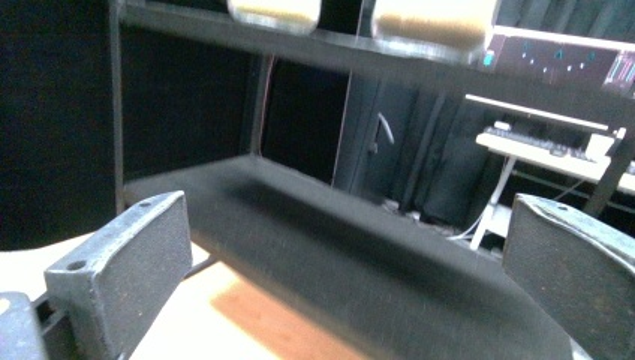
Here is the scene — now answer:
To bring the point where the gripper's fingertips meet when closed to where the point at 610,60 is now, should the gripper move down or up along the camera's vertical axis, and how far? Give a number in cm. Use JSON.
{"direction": "up", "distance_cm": 59.1}

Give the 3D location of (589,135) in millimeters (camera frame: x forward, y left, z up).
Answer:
(1683, -1418, 229)

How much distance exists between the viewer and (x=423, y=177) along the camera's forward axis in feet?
7.494

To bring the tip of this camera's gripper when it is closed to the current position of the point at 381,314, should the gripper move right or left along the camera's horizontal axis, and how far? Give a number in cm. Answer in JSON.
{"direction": "right", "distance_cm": 6.1}

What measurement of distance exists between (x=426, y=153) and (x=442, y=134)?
6.77 inches

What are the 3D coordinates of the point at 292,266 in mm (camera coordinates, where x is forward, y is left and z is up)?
(404, 30, -107)

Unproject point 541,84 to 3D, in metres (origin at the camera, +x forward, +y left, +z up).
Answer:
(0.219, -0.152, 0.064)

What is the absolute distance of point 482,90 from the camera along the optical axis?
0.774 feet

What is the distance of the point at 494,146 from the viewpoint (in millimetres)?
1513

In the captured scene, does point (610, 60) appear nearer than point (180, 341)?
No

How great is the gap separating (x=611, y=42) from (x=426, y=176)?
3.803 ft

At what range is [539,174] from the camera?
5.182 feet

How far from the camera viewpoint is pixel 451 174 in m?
2.155

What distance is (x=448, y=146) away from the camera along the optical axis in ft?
7.012

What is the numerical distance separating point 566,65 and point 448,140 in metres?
0.713

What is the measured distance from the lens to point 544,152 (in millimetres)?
1545

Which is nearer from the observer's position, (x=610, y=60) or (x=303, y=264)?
(x=303, y=264)

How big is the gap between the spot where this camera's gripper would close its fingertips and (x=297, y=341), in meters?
0.343

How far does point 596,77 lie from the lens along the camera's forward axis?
5.325 feet

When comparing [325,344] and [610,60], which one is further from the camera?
[610,60]

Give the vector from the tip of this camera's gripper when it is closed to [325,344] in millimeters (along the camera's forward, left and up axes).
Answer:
(287, -2, -196)

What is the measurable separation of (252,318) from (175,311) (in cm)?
9.5

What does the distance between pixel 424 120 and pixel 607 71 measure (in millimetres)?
935

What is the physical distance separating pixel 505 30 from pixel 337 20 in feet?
3.874

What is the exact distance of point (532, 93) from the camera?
222mm
